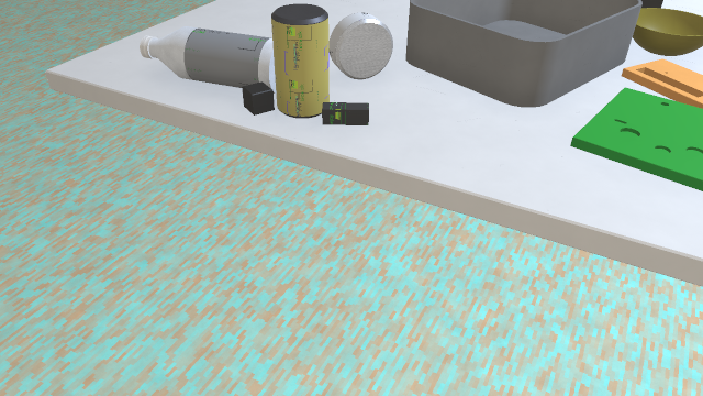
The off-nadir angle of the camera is 55°.
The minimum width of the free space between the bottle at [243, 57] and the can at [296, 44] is 12 mm.
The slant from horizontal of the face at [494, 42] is 90°.
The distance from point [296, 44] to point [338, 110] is 91 mm.
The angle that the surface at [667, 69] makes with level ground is 1°.
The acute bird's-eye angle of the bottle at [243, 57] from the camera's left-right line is 18°.
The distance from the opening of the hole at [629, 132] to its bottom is 5 mm.
